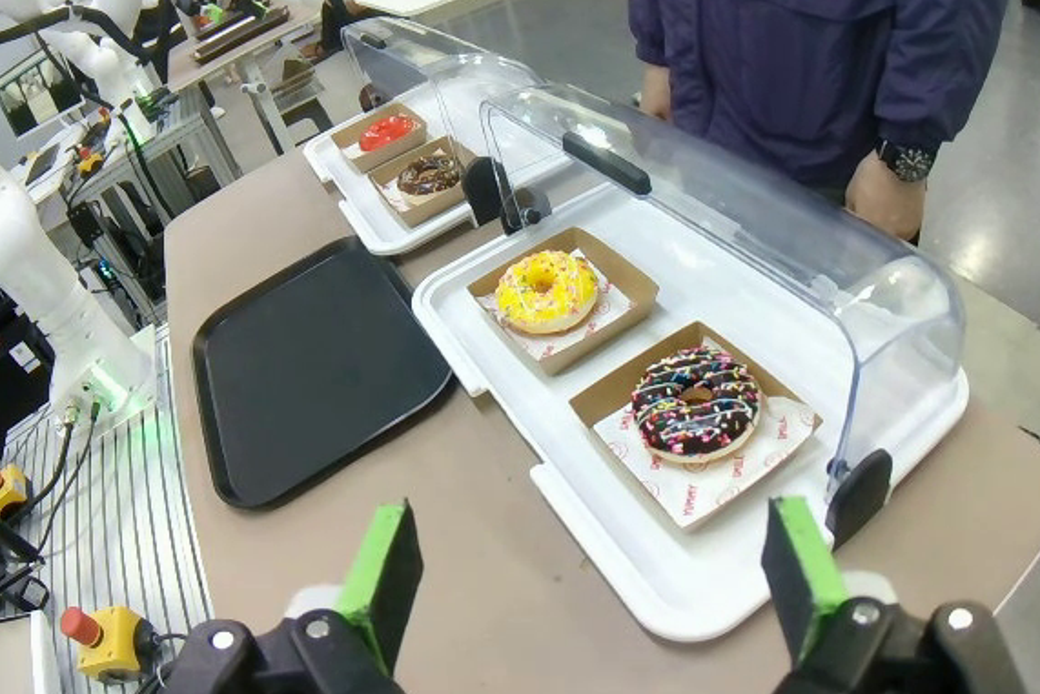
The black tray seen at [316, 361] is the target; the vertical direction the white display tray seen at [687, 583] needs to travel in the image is up.
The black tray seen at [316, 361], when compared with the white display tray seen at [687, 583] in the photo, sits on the left.
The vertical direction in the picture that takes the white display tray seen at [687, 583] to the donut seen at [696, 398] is up.
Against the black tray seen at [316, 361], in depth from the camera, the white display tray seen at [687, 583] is closer.
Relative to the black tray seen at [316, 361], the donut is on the right in the image.
